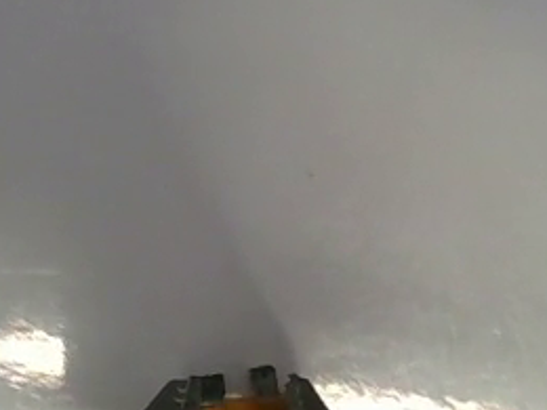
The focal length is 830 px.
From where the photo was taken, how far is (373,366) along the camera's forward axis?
151 mm

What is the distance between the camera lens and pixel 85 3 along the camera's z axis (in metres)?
0.128

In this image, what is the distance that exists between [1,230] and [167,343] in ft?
0.114

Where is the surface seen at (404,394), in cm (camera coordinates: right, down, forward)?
(2.5, 3.6, 15.3)

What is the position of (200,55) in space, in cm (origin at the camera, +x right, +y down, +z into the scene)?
(-1.1, -2.3, 13.2)

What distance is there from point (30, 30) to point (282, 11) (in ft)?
0.128

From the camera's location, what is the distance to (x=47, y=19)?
12.8 centimetres

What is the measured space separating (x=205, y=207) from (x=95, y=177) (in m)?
0.019

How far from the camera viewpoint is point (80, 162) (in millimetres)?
134

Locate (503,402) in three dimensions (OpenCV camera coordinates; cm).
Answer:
(4.4, 3.8, 15.6)

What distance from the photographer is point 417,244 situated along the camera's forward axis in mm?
145

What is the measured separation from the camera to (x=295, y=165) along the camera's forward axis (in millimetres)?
139

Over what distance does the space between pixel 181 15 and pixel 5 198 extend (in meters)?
0.041

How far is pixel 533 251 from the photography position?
14.8 cm

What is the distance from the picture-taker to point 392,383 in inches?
6.01

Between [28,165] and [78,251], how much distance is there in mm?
17

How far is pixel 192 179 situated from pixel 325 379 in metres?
0.045

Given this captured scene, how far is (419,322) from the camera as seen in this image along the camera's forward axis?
0.150m
